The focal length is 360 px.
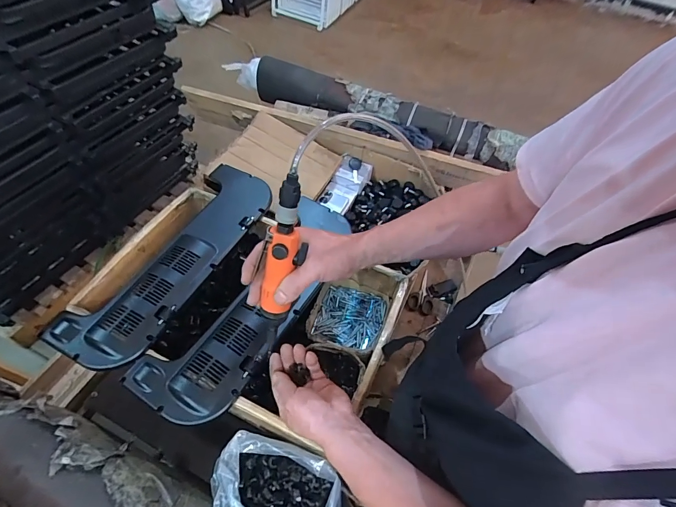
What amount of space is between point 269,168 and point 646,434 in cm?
86.7

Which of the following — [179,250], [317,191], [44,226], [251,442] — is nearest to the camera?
[251,442]

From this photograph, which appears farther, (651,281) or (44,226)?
(44,226)

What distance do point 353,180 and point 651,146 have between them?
0.728m

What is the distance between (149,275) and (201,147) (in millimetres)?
1627

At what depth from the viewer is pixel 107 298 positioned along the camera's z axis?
66.5 cm

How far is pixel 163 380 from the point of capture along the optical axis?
1.815ft

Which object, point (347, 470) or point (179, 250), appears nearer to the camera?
point (347, 470)

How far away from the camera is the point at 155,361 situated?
56.9 centimetres

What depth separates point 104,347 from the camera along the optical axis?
568 millimetres

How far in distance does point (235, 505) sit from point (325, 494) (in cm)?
12.3

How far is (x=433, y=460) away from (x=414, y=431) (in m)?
0.050

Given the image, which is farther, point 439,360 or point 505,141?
point 505,141

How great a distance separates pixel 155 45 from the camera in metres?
1.440

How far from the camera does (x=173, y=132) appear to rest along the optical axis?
172.8cm

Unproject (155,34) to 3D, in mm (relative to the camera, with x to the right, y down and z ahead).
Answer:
(-714, -858, 1400)

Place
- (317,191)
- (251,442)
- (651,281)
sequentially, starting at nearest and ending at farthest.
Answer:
(651,281) < (251,442) < (317,191)

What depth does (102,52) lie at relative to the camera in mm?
1388

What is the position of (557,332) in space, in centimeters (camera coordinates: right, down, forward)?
(17.5, 6.3, 28.4)

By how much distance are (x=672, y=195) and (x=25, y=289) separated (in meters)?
1.862

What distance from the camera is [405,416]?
1.680ft

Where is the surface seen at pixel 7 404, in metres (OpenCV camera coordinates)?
(-0.491, 0.224, 0.532)

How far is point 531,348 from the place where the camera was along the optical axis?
0.990 feet
